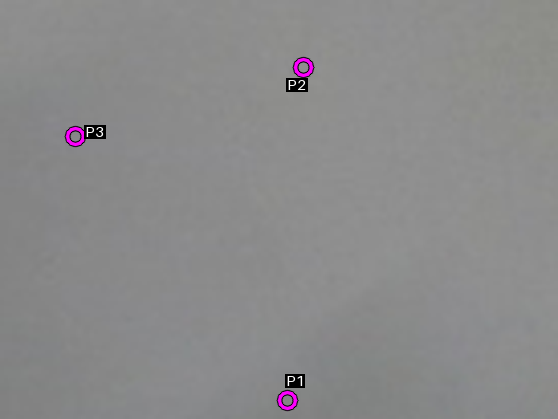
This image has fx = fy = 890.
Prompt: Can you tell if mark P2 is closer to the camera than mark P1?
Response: no

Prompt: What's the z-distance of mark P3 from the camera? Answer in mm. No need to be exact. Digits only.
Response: 155

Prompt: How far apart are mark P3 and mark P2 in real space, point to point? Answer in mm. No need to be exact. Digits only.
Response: 48

